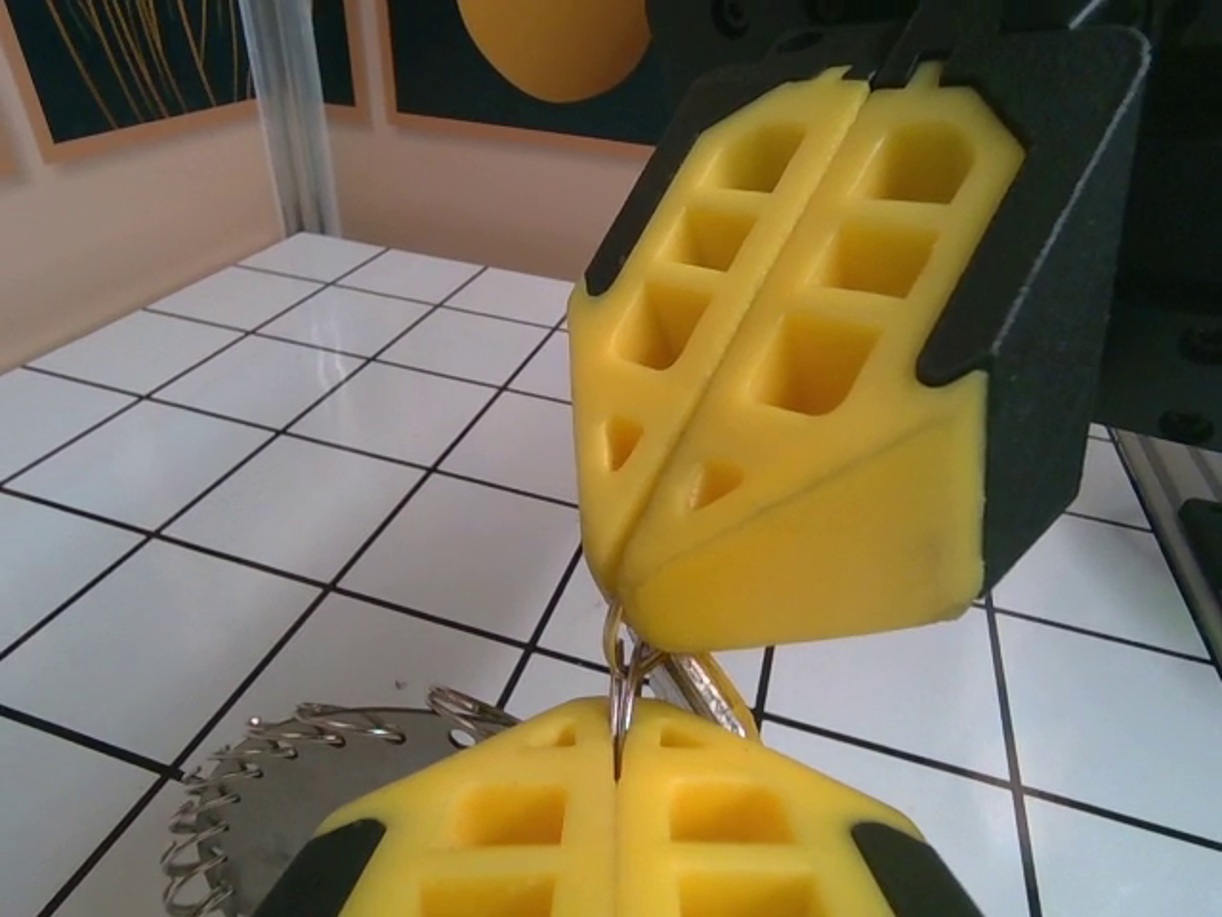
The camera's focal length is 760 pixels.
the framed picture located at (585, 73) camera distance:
627 mm.
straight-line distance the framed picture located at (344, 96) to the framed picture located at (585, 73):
238 mm.
